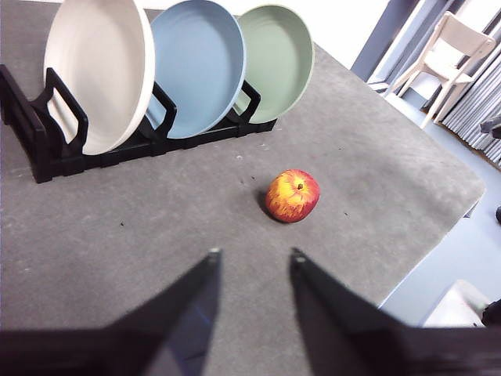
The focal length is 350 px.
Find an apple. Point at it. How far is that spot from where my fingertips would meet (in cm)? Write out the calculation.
Where the fingertips would meet: pixel (255, 260), depth ≈ 13.3 cm
Apple: pixel (293, 195), depth ≈ 47.1 cm
Forward = object depth - fingertip depth = 47.1 - 13.3 = 33.8 cm
Right of the fingertips ≈ 4.9 cm
Down from the fingertips ≈ -1.8 cm
Distance = √(forward² + right² + down²) = √(33.8² + 4.9² + (-1.8)²) = 34.2 cm
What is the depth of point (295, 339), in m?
0.40
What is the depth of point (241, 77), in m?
0.47
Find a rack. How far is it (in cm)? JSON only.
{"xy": [55, 157], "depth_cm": 41.2}
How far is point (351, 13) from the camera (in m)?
1.39
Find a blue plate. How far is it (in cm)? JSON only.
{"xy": [199, 39], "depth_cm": 52.0}
